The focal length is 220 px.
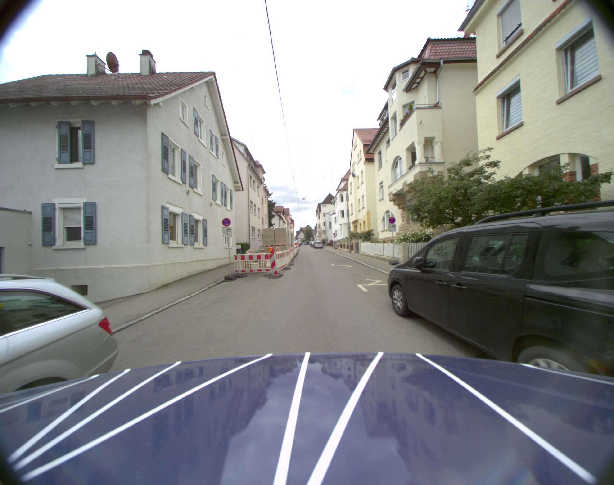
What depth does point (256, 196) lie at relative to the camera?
25576mm

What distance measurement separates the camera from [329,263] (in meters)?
15.9

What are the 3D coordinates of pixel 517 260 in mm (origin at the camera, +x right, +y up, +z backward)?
(2109, -157, -2170)

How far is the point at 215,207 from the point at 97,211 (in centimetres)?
646

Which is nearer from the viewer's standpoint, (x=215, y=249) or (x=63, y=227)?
(x=63, y=227)

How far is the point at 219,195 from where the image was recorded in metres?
14.7

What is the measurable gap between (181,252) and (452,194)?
36.3 ft

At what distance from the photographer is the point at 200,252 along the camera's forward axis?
11.7 metres

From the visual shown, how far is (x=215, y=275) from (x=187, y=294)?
3.81 metres

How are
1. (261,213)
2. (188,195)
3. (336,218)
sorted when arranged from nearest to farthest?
(188,195), (261,213), (336,218)

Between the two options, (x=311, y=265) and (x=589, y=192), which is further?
(x=311, y=265)

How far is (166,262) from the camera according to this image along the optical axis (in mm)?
8831

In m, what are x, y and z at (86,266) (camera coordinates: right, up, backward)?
(-7.94, -0.77, -7.72)

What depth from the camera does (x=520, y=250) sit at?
216cm

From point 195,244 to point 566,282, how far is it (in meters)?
12.8

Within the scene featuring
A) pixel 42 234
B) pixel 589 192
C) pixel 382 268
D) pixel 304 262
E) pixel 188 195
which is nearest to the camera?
pixel 589 192

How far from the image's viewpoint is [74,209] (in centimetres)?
772

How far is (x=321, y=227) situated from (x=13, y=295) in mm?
73784

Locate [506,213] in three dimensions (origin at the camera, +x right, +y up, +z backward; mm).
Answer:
(5215, 833, -5666)

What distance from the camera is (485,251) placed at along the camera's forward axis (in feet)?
8.62

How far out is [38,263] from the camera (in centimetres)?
771

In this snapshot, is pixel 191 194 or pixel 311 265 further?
pixel 311 265

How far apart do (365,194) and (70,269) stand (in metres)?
26.3
